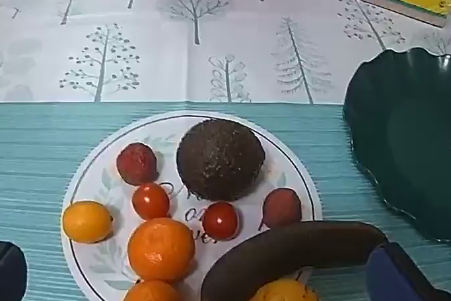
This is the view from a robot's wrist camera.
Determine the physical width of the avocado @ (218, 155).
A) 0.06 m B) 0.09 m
A

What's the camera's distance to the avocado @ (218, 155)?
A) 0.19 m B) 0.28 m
B

